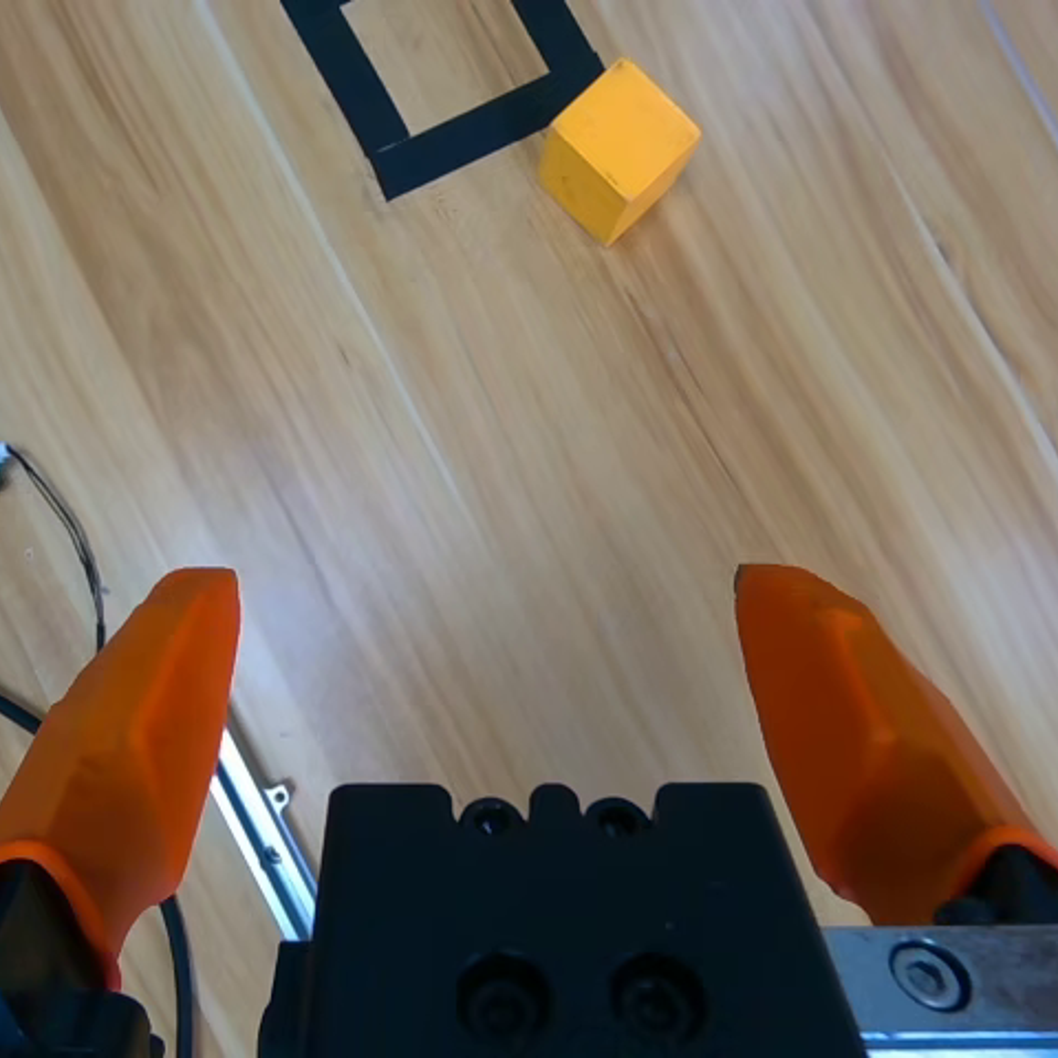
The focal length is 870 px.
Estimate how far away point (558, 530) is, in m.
0.33
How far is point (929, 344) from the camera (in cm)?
34.2
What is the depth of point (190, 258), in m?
0.34
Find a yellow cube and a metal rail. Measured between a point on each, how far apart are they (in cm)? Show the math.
Yellow cube: at (620, 150), depth ~ 30.3 cm
Metal rail: at (247, 794), depth ~ 32.1 cm
Difference in the image plane ~ 26.8 cm
Depth difference = 32.1 - 30.3 = 1.8 cm
Distance = sqrt(difference in the image plane**2 + depth difference**2) = sqrt(26.8**2 + 1.8**2) = 26.9 cm
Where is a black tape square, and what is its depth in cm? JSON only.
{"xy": [468, 128], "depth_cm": 34.2}
